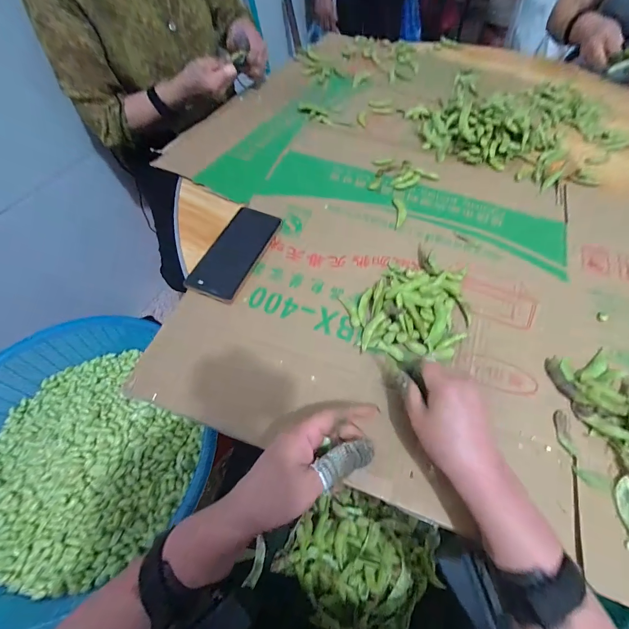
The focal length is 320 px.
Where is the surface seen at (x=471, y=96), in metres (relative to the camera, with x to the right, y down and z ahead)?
(0.343, -0.474, 0.697)

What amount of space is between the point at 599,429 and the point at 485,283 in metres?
0.212

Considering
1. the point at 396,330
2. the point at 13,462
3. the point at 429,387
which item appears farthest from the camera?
the point at 13,462

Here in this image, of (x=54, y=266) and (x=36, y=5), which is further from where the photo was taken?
(x=54, y=266)

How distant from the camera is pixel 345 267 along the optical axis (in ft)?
1.524

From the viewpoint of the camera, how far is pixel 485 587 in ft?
0.867

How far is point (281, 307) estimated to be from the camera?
1.419ft

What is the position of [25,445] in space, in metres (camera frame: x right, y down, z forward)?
(-0.449, 0.203, 0.497)

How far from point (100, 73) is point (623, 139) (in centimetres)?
104.0

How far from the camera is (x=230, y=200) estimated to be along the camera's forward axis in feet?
1.770

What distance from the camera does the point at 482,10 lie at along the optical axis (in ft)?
5.978

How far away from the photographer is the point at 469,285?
17.80 inches

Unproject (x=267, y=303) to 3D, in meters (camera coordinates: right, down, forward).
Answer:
(-0.063, -0.015, 0.434)

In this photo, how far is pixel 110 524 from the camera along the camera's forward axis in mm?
413

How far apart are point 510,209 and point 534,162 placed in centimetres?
15.7

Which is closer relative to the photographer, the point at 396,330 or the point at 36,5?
the point at 396,330

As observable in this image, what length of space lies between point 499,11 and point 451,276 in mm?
2283

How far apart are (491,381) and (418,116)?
559 millimetres

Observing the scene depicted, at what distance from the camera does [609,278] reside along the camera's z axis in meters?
0.464

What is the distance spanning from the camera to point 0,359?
0.495 meters

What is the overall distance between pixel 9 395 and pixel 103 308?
1.552ft

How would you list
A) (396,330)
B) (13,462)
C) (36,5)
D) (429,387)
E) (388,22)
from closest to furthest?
(429,387) < (396,330) < (13,462) < (36,5) < (388,22)
